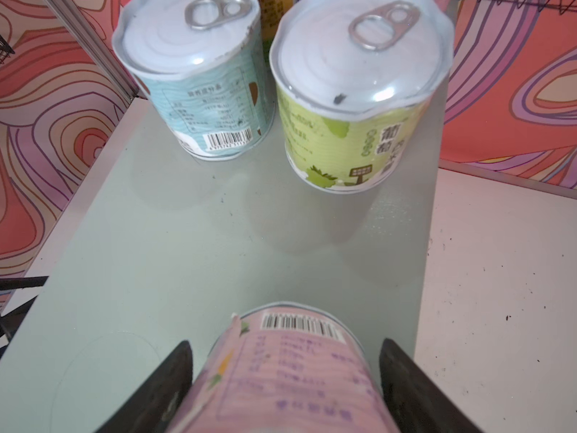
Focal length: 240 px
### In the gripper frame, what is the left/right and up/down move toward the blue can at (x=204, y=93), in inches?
Left by 1.4 in / up by 3.3 in

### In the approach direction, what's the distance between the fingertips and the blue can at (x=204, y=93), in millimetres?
71 mm

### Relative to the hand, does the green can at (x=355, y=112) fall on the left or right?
Right

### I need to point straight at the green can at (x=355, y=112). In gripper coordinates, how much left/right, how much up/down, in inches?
Right by 1.2 in / up by 3.1 in

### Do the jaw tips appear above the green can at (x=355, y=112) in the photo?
No

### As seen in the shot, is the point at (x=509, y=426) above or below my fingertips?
Below

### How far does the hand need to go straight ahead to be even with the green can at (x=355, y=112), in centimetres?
3.8 cm

